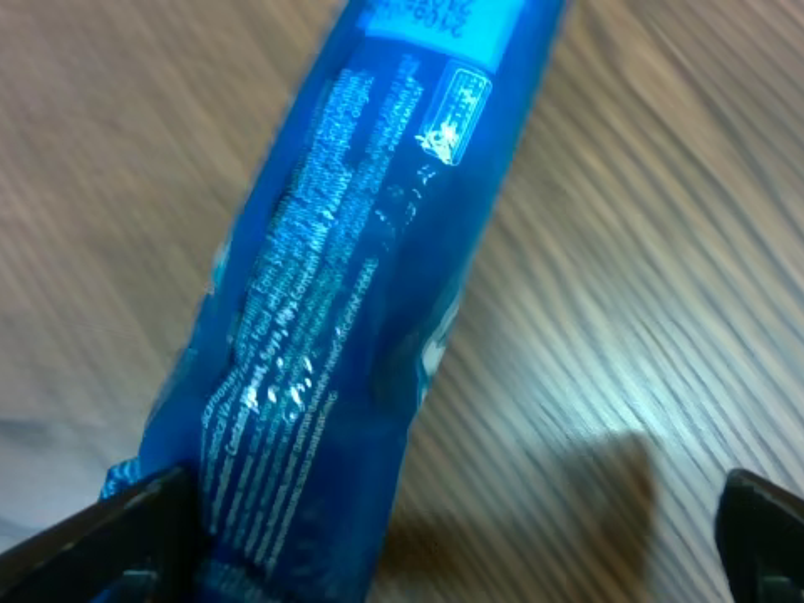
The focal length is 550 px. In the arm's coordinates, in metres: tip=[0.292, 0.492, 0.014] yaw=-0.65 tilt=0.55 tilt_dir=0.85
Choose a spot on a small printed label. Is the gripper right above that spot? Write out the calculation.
Small printed label: pixel (456, 108)
Where the gripper would land: (448, 472)
Gap right in the picture ≈ 0.000 m
Gap up in the picture ≈ 0.068 m
Picture right, in the arm's axes = (cos(yaw), sin(yaw)) = (cos(-0.65), sin(-0.65)) = (0.796, -0.605)
Picture up, in the arm's axes = (-sin(yaw), cos(yaw)) = (0.605, 0.796)
Move = gap right * picture right + gap up * picture up = 0.000 * (0.796, -0.605) + 0.068 * (0.605, 0.796) = (0.041, 0.054) m
Target = tip + move = (0.292, 0.492) + (0.041, 0.054) = (0.333, 0.546) m
Distance to move = sqrt(0.041^2 + 0.054^2) = 0.068 m
Lined up (within 0.02 m)? 0.068 >= 0.02, so no
